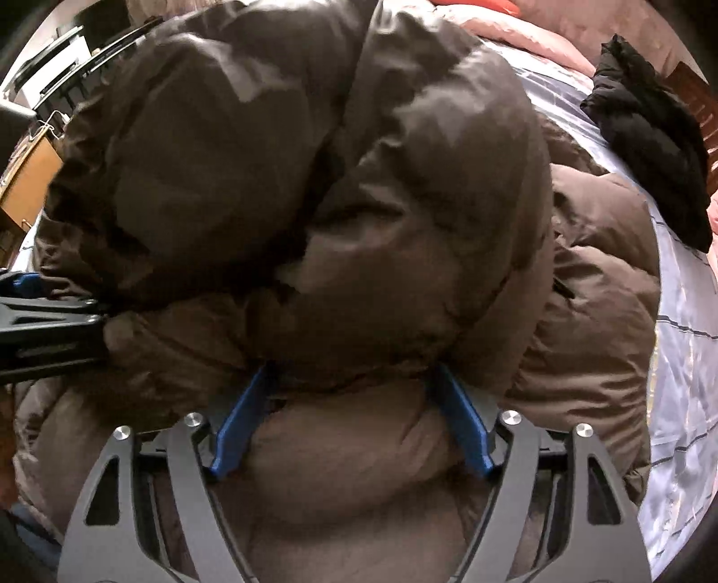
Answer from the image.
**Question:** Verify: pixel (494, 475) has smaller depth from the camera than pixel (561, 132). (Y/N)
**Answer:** Y.

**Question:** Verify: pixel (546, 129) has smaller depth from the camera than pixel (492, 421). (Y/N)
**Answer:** N.

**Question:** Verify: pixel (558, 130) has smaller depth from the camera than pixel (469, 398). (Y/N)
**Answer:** N.

